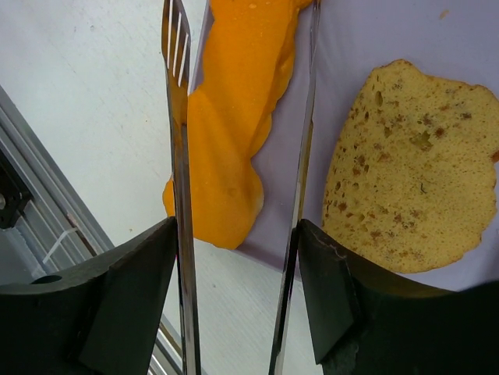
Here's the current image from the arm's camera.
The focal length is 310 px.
### Where would you grab the lavender tray @ x=366, y=47, its left or right side, to pull it in toward the middle of the image?
a) right b) left
b

### With respect to the tan toast slice @ x=405, y=167, does a rightward slide of the gripper in the camera image move it toward it or away from it?
a) toward it b) away from it
a

